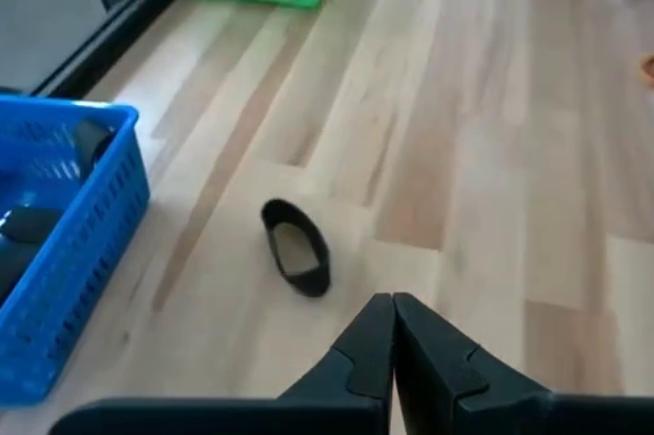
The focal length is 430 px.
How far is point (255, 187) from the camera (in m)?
0.261
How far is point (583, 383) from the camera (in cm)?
19.1
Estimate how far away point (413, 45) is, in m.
0.344
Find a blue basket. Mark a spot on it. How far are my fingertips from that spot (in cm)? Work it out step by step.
Where the fingertips would meet: at (396, 314), depth ≈ 11.0 cm
Blue basket: at (4, 151), depth ≈ 24.6 cm
Ahead = object depth - fingertip depth = 24.6 - 11.0 = 13.6 cm
Right of the fingertips ≈ -21.6 cm
Down from the fingertips ≈ -7.1 cm
Straight-line distance = √(ahead² + right² + down²) = √(13.6² + (-21.6)² + (-7.1)²) = 26.5 cm
